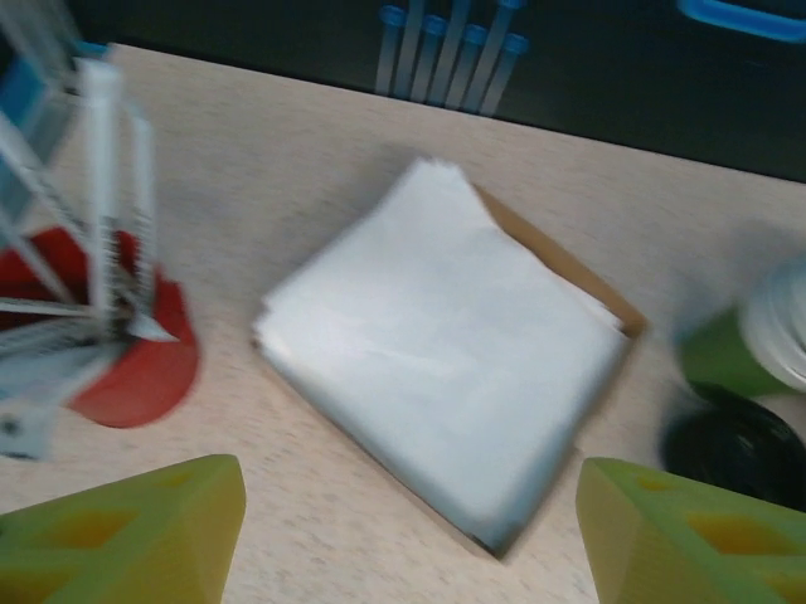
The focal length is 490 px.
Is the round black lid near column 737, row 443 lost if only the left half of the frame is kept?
yes
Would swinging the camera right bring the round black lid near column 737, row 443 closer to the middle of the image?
yes
